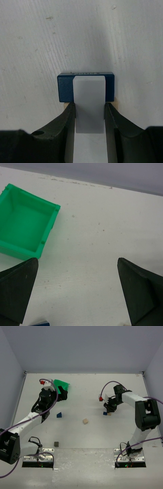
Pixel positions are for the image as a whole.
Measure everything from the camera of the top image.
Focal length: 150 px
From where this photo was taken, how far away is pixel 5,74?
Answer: Approximately 6.6 inches
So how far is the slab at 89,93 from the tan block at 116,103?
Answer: Approximately 1.4 inches
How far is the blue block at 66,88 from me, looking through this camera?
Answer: Approximately 5.9 inches
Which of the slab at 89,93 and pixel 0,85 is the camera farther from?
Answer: Pixel 0,85
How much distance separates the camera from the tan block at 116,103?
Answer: Approximately 6.1 inches
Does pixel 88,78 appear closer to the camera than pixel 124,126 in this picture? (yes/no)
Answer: No
